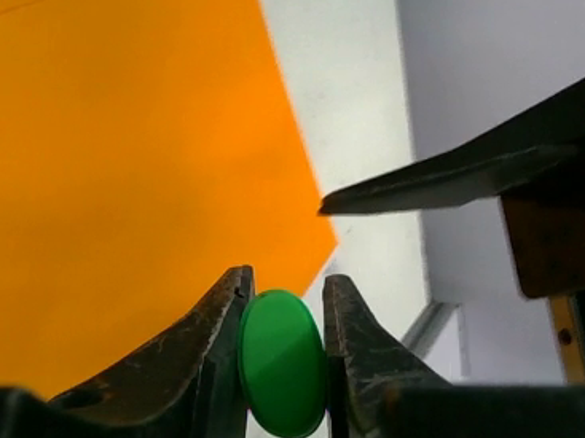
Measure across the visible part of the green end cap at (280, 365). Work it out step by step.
True size ≈ 1.2 cm
Edge pixels: (239, 365), (325, 365)
Size in pixels = 325 - 239 = 86 px
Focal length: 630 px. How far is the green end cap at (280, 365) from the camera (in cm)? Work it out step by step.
Depth = focal length · true size / size in pixels = 630 · 1.2 / 86 = 8.8 cm
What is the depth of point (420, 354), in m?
0.611
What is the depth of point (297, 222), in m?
0.383
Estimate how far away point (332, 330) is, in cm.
10.6
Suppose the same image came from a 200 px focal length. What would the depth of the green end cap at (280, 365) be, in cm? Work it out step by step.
Depth = focal length · true size / size in pixels = 200 · 1.2 / 86 = 2.8 cm
